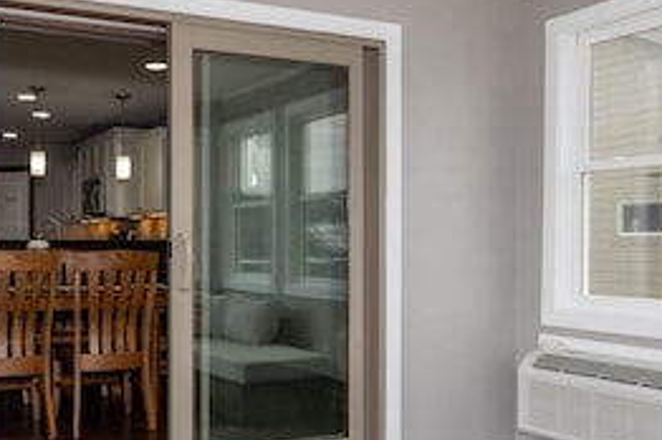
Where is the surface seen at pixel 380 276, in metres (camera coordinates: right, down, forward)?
(0.23, 0.29, 4.01)

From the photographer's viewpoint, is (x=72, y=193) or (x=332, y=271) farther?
(x=72, y=193)

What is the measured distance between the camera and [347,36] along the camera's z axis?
155 inches

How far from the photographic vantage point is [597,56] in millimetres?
4291

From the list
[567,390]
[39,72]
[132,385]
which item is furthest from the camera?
[39,72]

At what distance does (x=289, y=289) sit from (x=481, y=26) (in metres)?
1.78

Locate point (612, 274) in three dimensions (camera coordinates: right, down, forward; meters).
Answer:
(1.36, 0.28, 4.15)

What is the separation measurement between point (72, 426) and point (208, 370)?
162cm

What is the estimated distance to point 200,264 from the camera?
11.5ft

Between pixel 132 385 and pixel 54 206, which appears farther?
pixel 54 206

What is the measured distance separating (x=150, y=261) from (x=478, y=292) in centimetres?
185

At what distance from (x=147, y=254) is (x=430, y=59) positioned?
1.92 metres

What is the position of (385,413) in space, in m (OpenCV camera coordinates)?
(0.25, 0.97, 3.98)

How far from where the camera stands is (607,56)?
424 cm

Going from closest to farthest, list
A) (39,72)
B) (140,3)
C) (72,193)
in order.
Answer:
(140,3)
(39,72)
(72,193)

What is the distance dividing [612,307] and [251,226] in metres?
1.83

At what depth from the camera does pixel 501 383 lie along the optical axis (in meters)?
4.39

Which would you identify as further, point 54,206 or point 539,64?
point 54,206

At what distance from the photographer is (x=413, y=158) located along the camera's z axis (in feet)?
13.5

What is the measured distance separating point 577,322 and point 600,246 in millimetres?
404

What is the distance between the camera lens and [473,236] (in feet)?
14.2

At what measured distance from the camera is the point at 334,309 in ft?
13.0

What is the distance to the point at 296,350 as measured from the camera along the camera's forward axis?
3856mm
